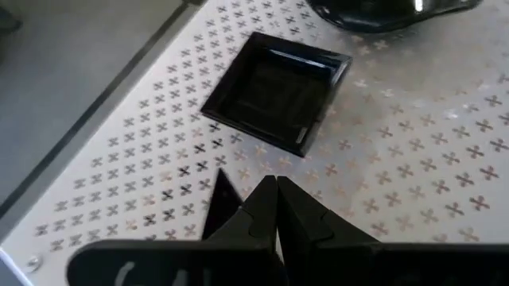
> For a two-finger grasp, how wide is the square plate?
5.4 centimeters.
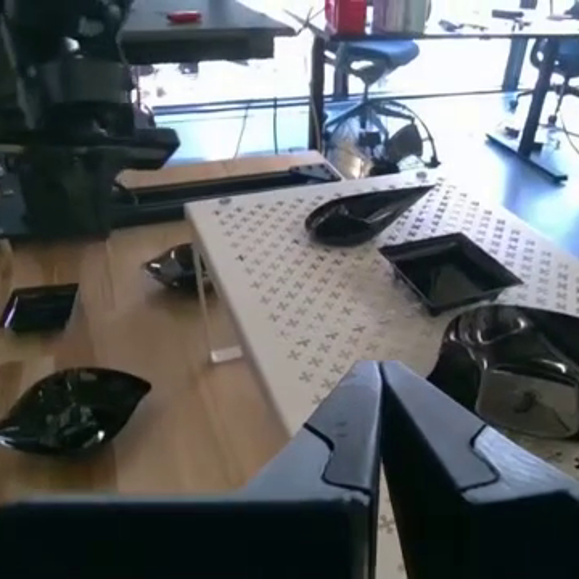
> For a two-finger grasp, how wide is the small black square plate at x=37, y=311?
6.4 centimeters.
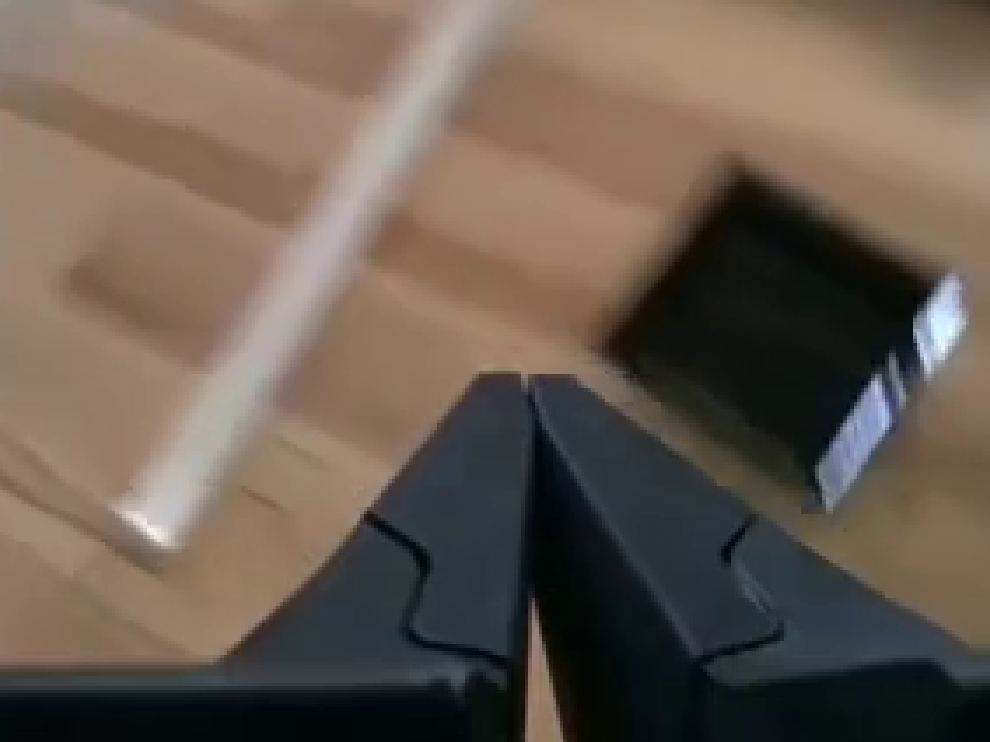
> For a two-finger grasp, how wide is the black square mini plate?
6.6 centimeters.
